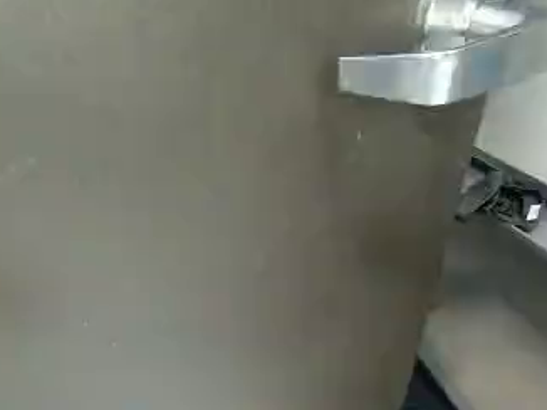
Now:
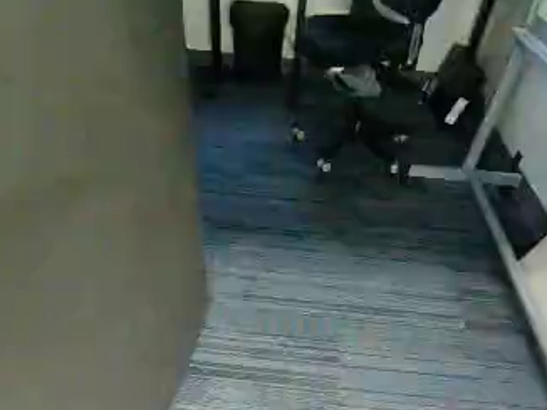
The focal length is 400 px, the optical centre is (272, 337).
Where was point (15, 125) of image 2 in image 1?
out of view
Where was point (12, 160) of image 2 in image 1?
out of view
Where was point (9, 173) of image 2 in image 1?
out of view
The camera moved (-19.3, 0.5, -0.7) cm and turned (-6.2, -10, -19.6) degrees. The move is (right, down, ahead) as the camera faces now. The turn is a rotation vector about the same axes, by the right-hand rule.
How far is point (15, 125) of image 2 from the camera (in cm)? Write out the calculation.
In image 1: out of view, so can't triangulate
Depth: about 41.8 cm
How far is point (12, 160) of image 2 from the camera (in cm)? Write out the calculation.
In image 1: out of view, so can't triangulate
Depth: about 42.2 cm
